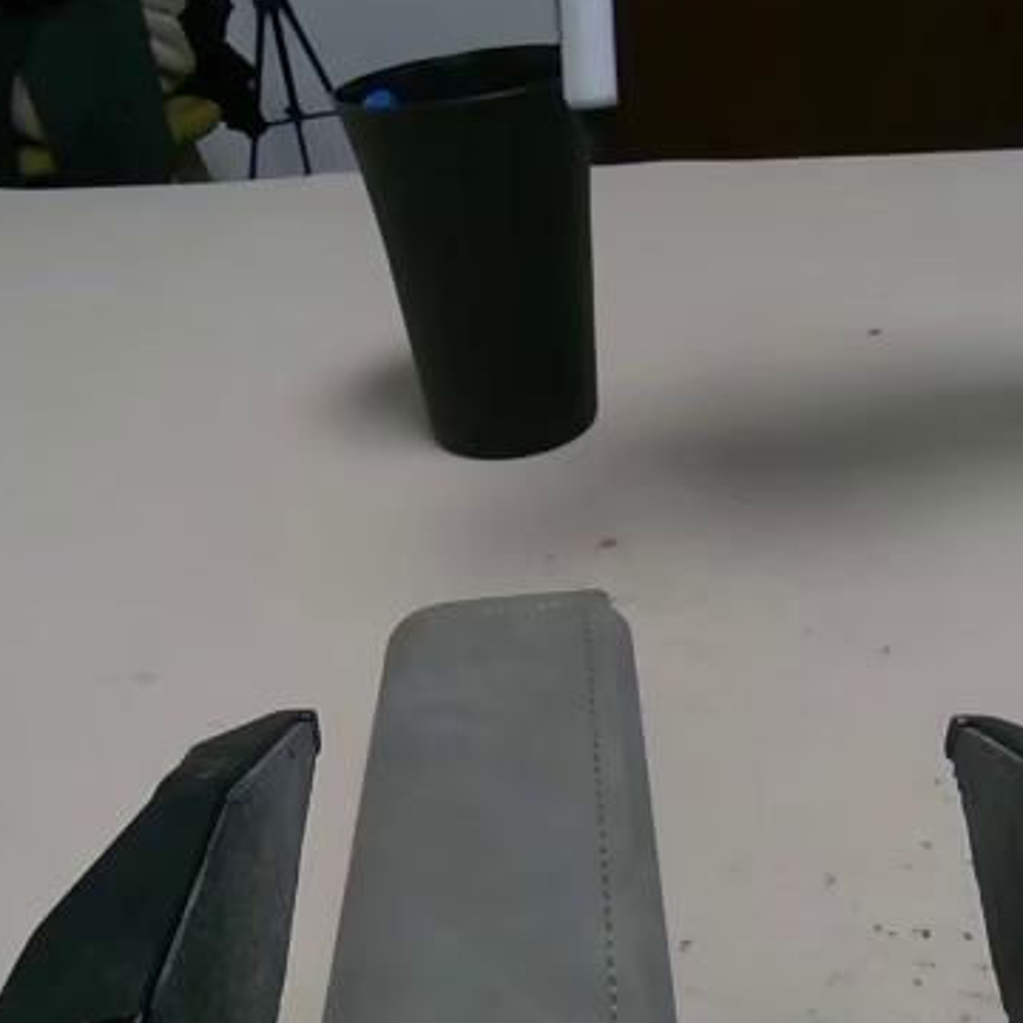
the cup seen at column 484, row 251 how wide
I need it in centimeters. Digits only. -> 6.2
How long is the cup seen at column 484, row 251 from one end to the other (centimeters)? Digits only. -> 13.5
